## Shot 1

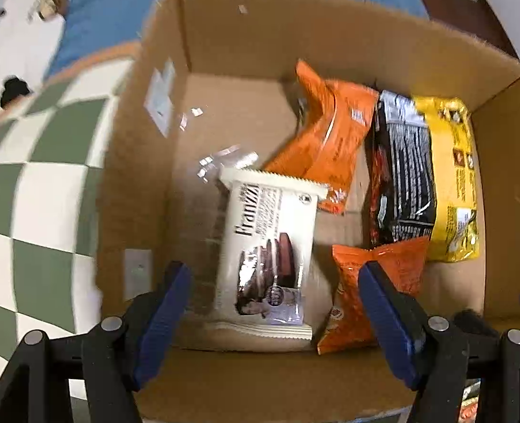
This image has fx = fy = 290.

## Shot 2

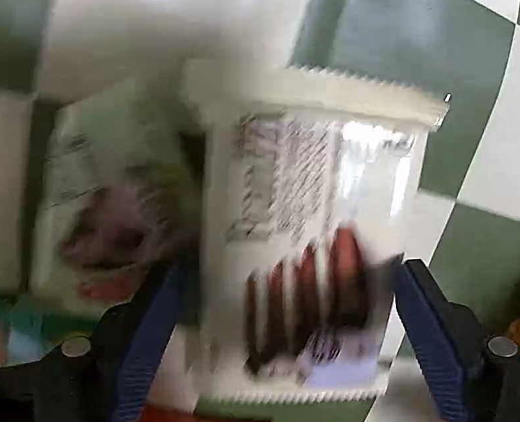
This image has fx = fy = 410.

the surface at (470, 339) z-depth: 79 mm
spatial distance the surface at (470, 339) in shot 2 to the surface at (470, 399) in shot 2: 16 mm
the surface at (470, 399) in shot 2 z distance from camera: 67 mm
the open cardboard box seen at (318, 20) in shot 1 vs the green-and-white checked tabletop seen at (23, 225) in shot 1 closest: the open cardboard box
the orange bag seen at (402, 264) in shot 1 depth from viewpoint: 203 mm
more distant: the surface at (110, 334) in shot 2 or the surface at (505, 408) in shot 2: the surface at (110, 334) in shot 2
